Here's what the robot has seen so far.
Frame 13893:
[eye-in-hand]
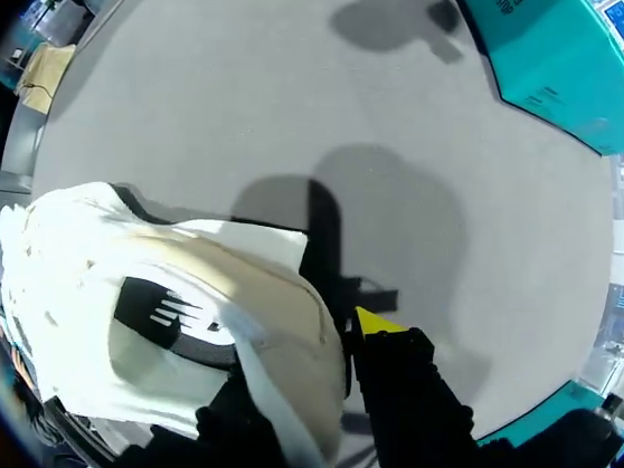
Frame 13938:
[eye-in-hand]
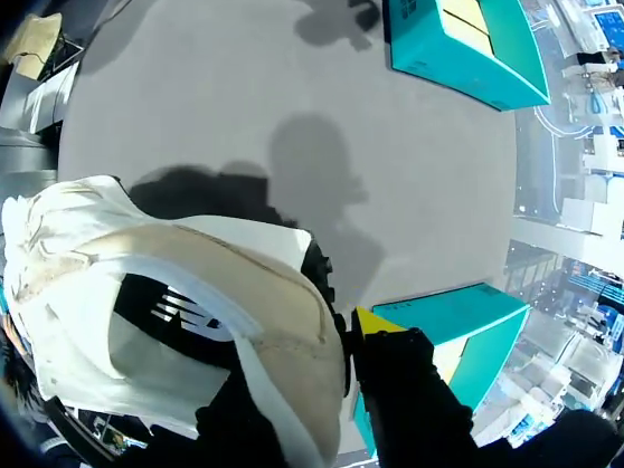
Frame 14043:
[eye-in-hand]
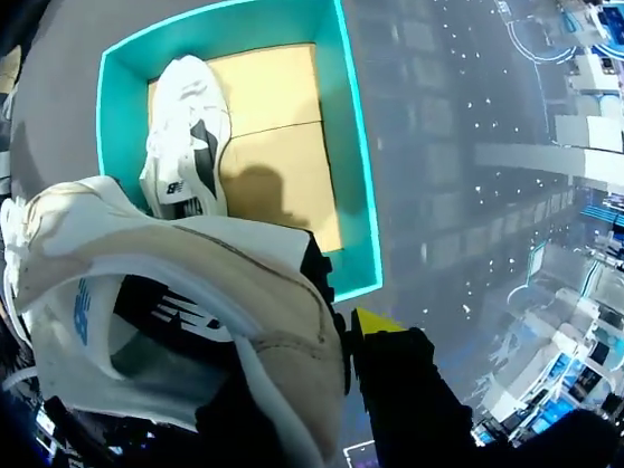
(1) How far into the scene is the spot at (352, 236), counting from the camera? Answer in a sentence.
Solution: The distance between the lens and the spot at (352, 236) is 0.32 meters.
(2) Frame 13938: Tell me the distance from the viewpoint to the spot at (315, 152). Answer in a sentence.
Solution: From where the picture was taken, the spot at (315, 152) is about 0.32 meters away.
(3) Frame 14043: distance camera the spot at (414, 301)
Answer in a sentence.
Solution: The image puts the spot at (414, 301) at a depth of 0.47 meters.
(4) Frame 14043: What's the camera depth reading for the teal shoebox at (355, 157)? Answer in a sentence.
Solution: As far as I can tell, the teal shoebox at (355, 157) is 0.24 meters from the camera.
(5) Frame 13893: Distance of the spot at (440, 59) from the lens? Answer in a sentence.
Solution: The distance between the camera and the spot at (440, 59) comes out to 0.14 meters.
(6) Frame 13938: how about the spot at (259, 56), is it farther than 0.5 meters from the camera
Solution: No.
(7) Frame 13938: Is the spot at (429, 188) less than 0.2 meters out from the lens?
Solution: No.
